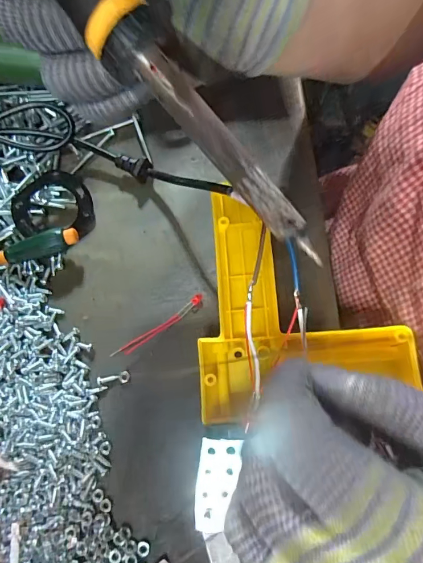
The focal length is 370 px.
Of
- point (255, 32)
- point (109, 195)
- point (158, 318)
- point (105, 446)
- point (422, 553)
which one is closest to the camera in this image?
point (422, 553)

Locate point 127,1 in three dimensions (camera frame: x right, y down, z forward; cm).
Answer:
(-2.8, -9.2, 12.4)

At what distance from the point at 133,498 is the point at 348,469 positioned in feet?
0.490

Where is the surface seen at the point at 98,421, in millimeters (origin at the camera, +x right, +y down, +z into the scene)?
(-70, 87, 218)

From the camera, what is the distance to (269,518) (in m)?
0.113

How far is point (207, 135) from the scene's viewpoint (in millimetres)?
139

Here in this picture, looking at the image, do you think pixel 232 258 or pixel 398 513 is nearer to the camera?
pixel 398 513

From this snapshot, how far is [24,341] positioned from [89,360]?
4.5cm

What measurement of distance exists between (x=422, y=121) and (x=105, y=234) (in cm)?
20.7

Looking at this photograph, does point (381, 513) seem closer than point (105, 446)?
Yes

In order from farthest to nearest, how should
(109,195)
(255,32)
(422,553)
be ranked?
1. (109,195)
2. (255,32)
3. (422,553)

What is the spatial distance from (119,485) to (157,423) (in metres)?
0.040

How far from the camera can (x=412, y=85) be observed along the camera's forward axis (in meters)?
0.230

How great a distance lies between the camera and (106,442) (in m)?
0.213

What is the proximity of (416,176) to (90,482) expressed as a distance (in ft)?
0.820

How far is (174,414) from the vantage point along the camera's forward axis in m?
0.224

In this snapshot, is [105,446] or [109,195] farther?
[109,195]

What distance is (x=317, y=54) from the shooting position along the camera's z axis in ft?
0.761

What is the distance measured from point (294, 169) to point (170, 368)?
0.584 ft

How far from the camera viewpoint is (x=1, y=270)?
258 millimetres

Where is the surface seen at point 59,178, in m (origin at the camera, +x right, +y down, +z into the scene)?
(-0.114, -0.076, 0.269)

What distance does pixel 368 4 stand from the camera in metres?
0.230

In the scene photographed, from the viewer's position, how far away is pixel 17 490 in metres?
0.197
